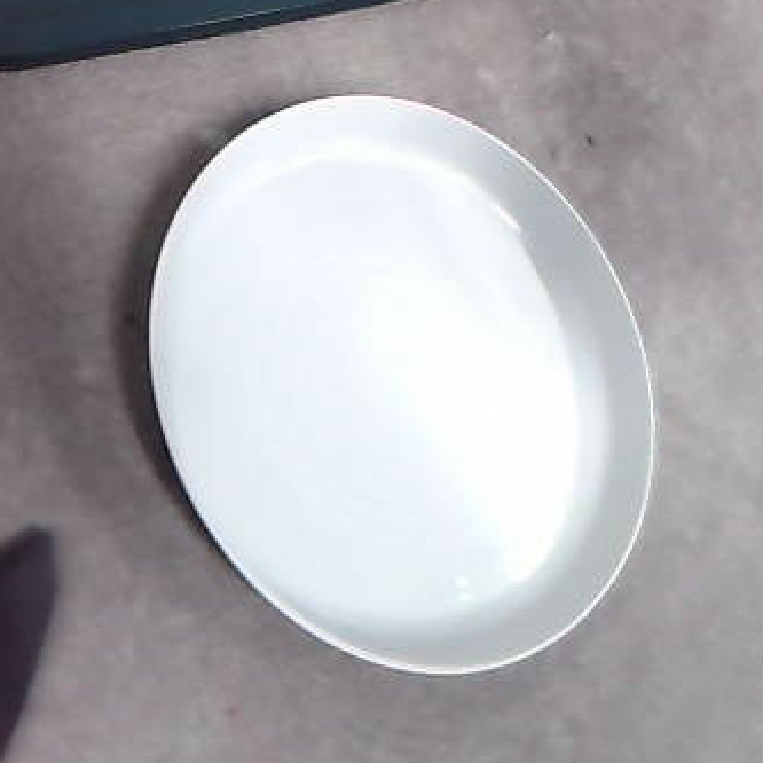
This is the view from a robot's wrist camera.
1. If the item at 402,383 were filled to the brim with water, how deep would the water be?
approximately 1.4 centimeters
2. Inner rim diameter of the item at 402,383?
approximately 17.7 centimeters
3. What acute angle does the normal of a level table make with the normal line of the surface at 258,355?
approximately 3°
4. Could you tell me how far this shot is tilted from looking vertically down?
approximately 34°
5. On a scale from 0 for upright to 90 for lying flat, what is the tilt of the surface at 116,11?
approximately 87°
